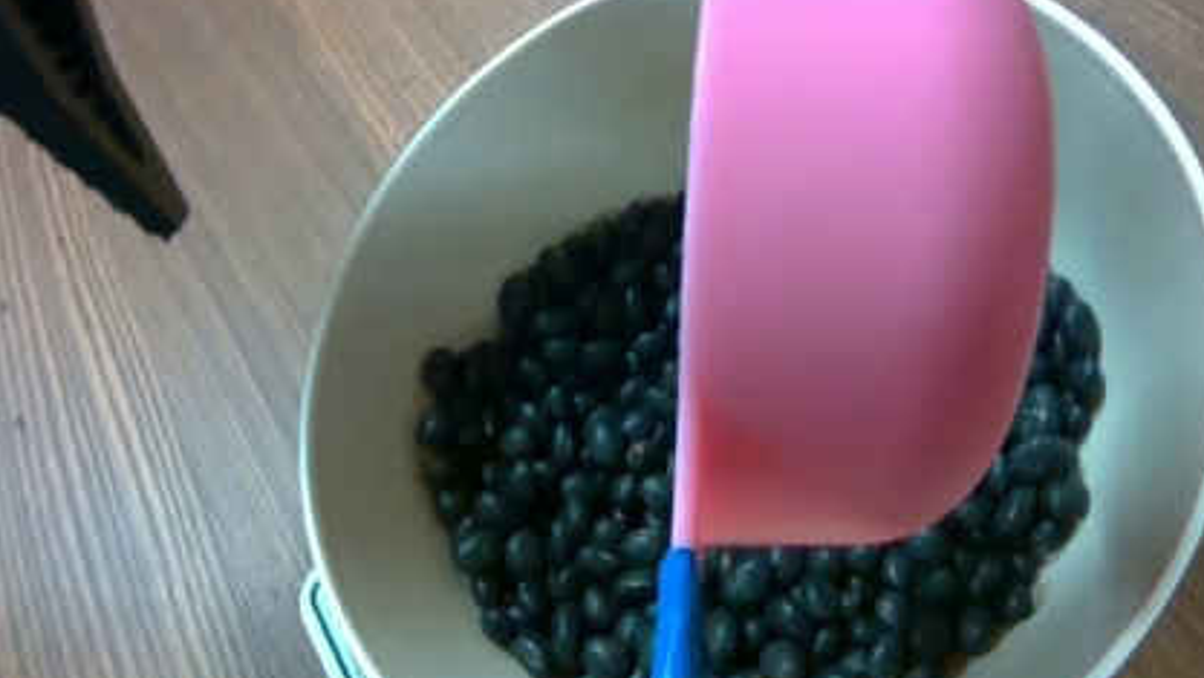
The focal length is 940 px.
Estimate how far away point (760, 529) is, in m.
0.106
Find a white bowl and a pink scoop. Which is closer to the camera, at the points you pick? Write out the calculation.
White bowl: pixel (552, 142), depth ≈ 21.3 cm
Pink scoop: pixel (873, 183), depth ≈ 9.2 cm
Depths: 9.2 < 21.3
Closer: pink scoop
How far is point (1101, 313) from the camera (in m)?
0.178
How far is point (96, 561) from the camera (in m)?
0.341
